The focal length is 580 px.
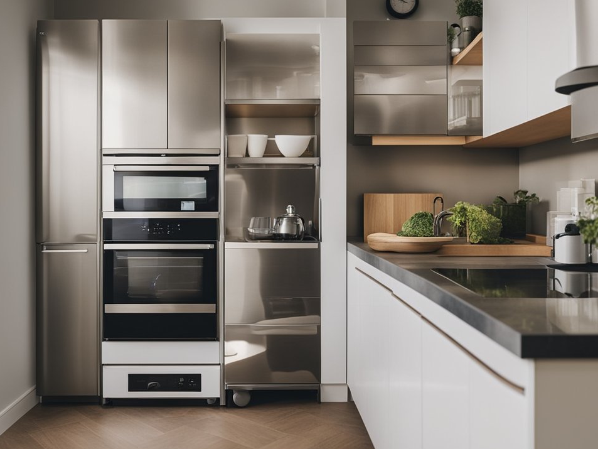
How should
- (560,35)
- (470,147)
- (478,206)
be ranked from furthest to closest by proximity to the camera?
(470,147) → (478,206) → (560,35)

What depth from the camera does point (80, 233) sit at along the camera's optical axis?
128 inches

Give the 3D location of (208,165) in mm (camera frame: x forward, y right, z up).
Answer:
(3198, -493, 323)

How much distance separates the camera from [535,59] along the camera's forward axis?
212 centimetres

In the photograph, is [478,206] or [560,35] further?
[478,206]

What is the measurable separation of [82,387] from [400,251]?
195 cm

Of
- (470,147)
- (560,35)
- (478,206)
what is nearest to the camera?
(560,35)

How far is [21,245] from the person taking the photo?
3.11 m

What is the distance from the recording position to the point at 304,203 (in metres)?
3.51

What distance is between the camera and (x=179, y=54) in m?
3.19

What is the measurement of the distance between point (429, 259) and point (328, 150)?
117cm

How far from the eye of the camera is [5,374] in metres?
2.94

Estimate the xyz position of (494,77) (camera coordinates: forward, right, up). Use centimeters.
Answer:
(265, 91, 68)

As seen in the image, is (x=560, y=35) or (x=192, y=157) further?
(x=192, y=157)

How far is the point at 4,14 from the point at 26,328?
1603mm

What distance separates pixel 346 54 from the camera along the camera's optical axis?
3437 millimetres

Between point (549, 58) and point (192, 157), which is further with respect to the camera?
point (192, 157)

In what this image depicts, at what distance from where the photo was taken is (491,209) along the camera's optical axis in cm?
318

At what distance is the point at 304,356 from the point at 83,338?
3.99 ft

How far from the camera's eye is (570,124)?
2382mm

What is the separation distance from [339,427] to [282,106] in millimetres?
1747

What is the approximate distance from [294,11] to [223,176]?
1.23 m

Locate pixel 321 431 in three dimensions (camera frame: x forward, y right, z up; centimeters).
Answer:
(286, 11, -101)
